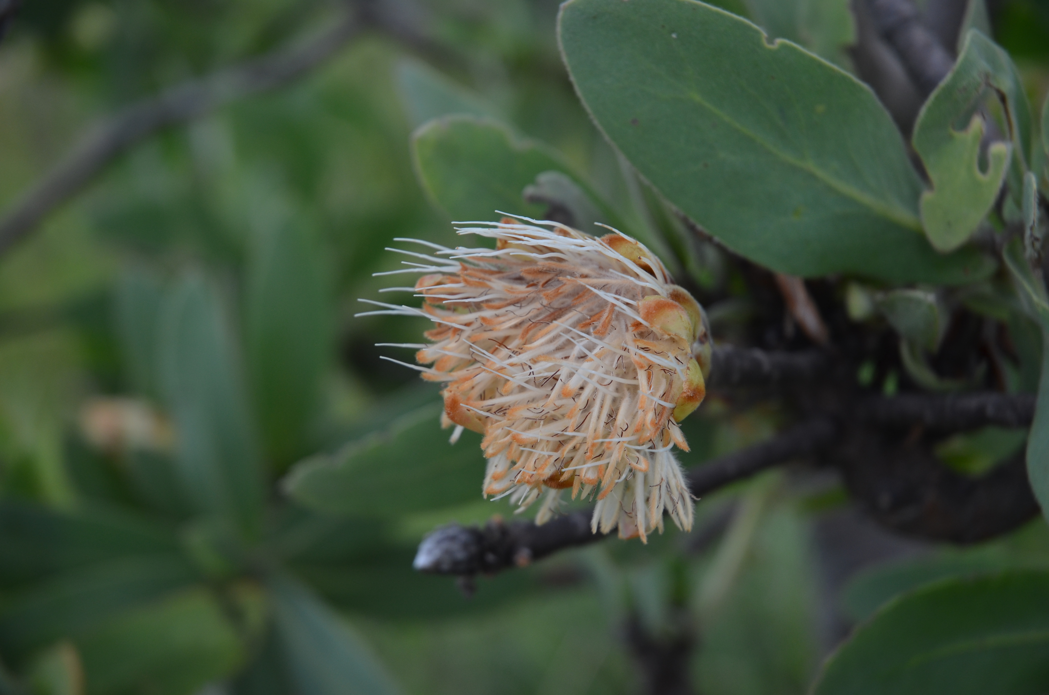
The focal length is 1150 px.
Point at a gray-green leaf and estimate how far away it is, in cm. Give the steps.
Position in the image: (210, 407)
Edge pixels: (182, 277), (248, 536)
Span in the image = √((248 - 182)² + (536 - 277)²) = 267 px
Physical span ≈ 6.8 cm
Distance = focal length · physical span / span in the image = 1150 · 6.8 / 267 = 29.3 cm
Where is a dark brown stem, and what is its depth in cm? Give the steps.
Position in the image: (577, 525)
Edge pixels: (416, 569), (832, 434)
Span in the image = √((832 - 416)² + (569 - 434)²) = 437 px
Physical span ≈ 6.1 cm
Distance = focal length · physical span / span in the image = 1150 · 6.1 / 437 = 16.1 cm
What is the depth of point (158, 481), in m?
0.322
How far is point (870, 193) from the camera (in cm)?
16.8
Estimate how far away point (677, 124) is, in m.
0.160
